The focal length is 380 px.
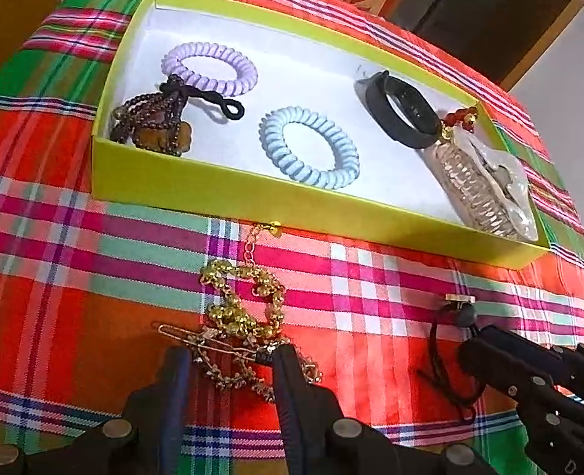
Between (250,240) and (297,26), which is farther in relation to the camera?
(297,26)

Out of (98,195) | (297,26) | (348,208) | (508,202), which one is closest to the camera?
(98,195)

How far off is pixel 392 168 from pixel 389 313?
0.097 m

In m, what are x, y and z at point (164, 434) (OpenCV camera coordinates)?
(-0.028, 0.045, 0.074)

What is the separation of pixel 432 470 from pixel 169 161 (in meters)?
0.122

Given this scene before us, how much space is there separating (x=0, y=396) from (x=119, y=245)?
0.073m

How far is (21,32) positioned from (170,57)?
62.3 centimetres

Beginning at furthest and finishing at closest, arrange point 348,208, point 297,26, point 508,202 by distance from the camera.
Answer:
1. point 297,26
2. point 508,202
3. point 348,208

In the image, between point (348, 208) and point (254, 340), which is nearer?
point (254, 340)

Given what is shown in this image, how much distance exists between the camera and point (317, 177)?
189 millimetres

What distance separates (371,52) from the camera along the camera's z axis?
10.03 inches

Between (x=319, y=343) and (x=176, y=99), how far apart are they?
127 mm

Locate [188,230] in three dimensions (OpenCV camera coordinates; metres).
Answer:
(-0.042, -0.003, 0.151)

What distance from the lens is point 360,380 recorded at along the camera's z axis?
15.0cm

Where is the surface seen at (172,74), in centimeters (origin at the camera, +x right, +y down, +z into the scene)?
(-5.7, -8.2, 17.0)

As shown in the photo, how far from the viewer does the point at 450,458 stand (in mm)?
69

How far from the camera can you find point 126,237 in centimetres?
13.7

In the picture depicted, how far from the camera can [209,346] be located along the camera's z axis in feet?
0.429

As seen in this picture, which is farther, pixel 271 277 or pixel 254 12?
pixel 254 12

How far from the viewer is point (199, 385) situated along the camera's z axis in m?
0.123

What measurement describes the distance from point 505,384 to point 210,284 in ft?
0.472

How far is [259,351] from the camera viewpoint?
137 mm

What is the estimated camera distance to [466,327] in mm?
190
